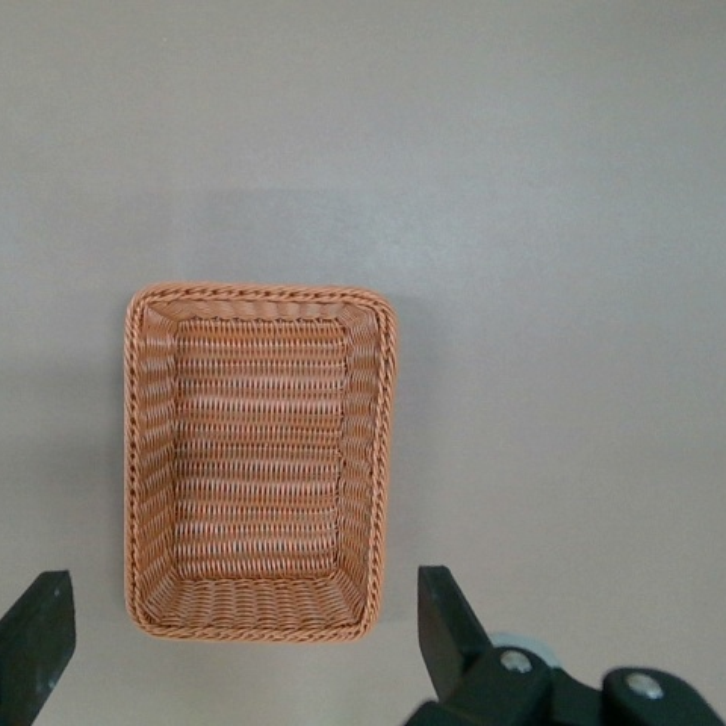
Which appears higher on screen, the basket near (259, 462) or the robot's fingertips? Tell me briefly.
The basket near (259, 462) is higher in the picture.
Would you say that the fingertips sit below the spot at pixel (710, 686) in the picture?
No.
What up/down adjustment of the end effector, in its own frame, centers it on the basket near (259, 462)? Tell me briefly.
Move 3.5 in down.
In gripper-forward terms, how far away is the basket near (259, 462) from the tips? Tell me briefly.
Approximately 16.7 in.
